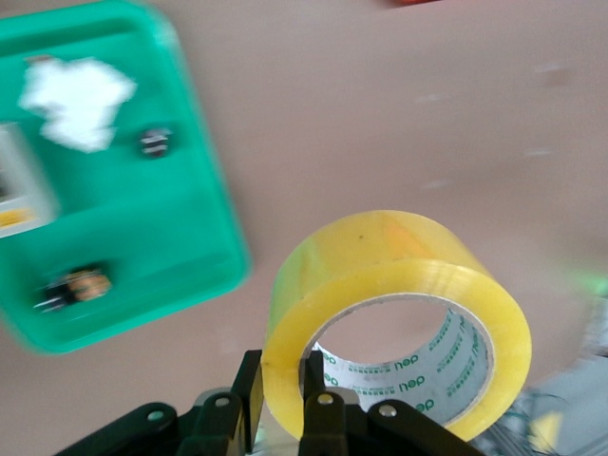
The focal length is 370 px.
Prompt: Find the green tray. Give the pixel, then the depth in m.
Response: (x=142, y=237), 0.440 m

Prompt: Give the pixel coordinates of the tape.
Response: (x=399, y=275)

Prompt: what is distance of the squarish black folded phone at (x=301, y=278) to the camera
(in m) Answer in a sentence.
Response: I can't see the squarish black folded phone here.

